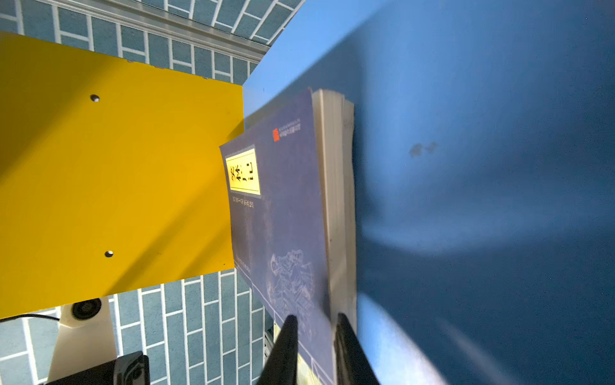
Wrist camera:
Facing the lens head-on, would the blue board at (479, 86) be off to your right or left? Left.
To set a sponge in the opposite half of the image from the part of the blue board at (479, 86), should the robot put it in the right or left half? Left.
